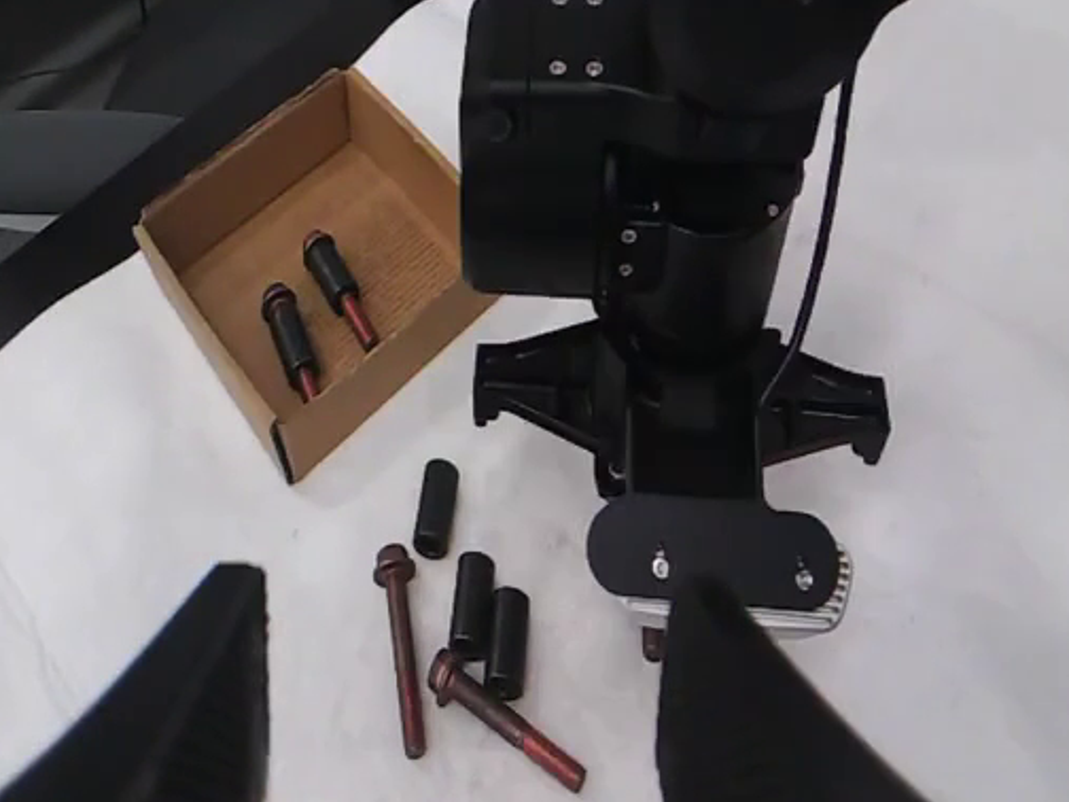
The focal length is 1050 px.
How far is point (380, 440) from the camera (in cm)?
46.8
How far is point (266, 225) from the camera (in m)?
0.56
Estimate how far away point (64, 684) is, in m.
0.42
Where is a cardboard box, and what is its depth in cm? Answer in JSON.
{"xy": [336, 164], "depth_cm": 58.7}
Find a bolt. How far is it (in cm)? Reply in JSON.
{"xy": [448, 680], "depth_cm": 38.7}
